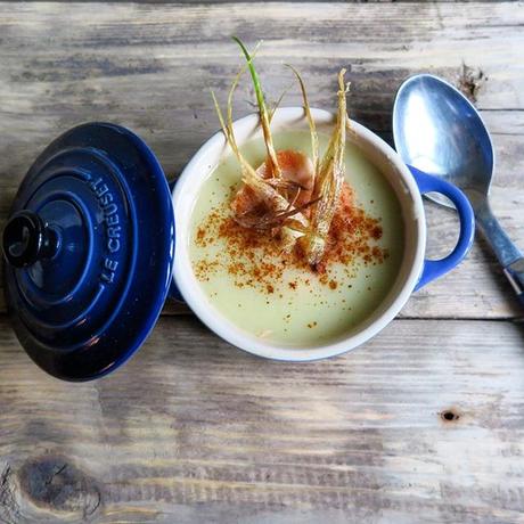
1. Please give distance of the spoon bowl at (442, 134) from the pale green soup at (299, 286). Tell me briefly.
9.9 cm
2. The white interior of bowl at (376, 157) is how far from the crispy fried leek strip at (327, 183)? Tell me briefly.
My estimate is 2.8 cm.
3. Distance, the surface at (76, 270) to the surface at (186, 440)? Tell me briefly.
9.1 cm
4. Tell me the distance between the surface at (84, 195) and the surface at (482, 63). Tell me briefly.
It comes to 19.2 cm.
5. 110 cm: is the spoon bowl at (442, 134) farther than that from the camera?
no
